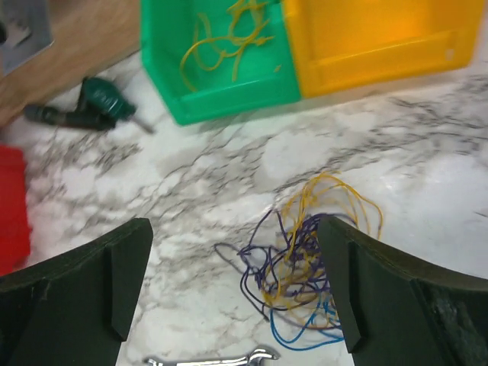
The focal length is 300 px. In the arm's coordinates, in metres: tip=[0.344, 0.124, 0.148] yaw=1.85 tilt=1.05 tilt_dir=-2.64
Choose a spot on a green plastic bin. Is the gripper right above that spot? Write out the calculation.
Green plastic bin: at (267, 83)
Going straight down, the gripper lands at: (292, 225)
Offset right in the image ≈ -0.006 m
Offset up in the image ≈ 0.114 m
Image right, in the arm's axes = (cos(yaw), sin(yaw)) = (cos(1.85), sin(1.85)) = (-0.276, 0.961)
Image up, in the arm's axes = (-sin(yaw), cos(yaw)) = (-0.961, -0.276)
Move = offset right * image right + offset up * image up = -0.006 * (-0.276, 0.961) + 0.114 * (-0.961, -0.276) = (-0.108, -0.037) m
Goal = tip + move = (0.344, 0.124) + (-0.108, -0.037) = (0.236, 0.087) m
Length of the move = sqrt((-0.108)^2 + (-0.037)^2) = 0.114 m
Lined up (within 0.02 m)? 0.114 >= 0.02, so no
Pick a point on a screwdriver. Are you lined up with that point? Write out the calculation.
Screwdriver: at (102, 94)
Going straight down, the gripper lands at: (292, 225)
Offset right in the image ≈ -0.196 m
Offset up in the image ≈ 0.143 m
Image right, in the arm's axes = (cos(yaw), sin(yaw)) = (cos(1.85), sin(1.85)) = (-0.276, 0.961)
Image up, in the arm's axes = (-sin(yaw), cos(yaw)) = (-0.961, -0.276)
Move = offset right * image right + offset up * image up = -0.196 * (-0.276, 0.961) + 0.143 * (-0.961, -0.276) = (-0.083, -0.228) m
Goal = tip + move = (0.344, 0.124) + (-0.083, -0.228) = (0.261, -0.104) m
Length of the move = sqrt((-0.083)^2 + (-0.228)^2) = 0.243 m
Lined up (within 0.02 m)? 0.243 >= 0.02, so no
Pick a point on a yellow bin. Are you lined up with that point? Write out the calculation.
Yellow bin: at (349, 43)
Going straight down, the gripper lands at: (292, 225)
Offset right in the image ≈ 0.059 m
Offset up in the image ≈ 0.156 m
Image right, in the arm's axes = (cos(yaw), sin(yaw)) = (cos(1.85), sin(1.85)) = (-0.276, 0.961)
Image up, in the arm's axes = (-sin(yaw), cos(yaw)) = (-0.961, -0.276)
Move = offset right * image right + offset up * image up = 0.059 * (-0.276, 0.961) + 0.156 * (-0.961, -0.276) = (-0.166, 0.014) m
Goal = tip + move = (0.344, 0.124) + (-0.166, 0.014) = (0.178, 0.138) m
Length of the move = sqrt((-0.166)^2 + 0.014^2) = 0.167 m
Lined up (within 0.02 m)? 0.167 >= 0.02, so no
